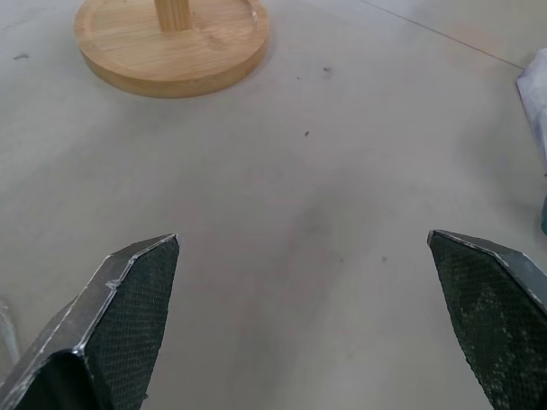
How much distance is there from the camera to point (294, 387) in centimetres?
12.7

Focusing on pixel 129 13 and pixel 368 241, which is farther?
pixel 129 13

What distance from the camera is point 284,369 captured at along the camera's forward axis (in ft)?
0.43

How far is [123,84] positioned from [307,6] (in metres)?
0.15

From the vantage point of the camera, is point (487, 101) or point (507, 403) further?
point (487, 101)

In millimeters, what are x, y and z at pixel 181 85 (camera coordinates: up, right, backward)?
(68, -53, -201)

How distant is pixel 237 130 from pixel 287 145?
0.03 metres

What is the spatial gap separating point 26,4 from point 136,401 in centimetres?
29.2

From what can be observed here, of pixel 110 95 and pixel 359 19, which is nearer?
pixel 110 95

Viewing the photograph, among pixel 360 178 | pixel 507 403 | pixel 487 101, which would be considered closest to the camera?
pixel 507 403

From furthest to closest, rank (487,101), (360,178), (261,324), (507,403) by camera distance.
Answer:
(487,101)
(360,178)
(261,324)
(507,403)

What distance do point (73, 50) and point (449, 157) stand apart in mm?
236

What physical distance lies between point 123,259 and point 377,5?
289 mm

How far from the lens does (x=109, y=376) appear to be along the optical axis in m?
0.06

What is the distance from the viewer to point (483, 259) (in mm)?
76

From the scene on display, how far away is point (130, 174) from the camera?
17.5cm

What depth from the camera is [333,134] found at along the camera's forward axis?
198mm

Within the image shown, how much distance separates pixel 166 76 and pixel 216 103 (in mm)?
32

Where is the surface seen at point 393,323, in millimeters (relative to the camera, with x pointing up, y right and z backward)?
(-47, 48, -141)

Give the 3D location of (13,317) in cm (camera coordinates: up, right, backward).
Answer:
(-4.4, -10.2, -13.6)

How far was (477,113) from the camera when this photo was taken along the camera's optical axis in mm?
218

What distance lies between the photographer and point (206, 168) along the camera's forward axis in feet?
0.59

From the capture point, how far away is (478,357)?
7.7 centimetres
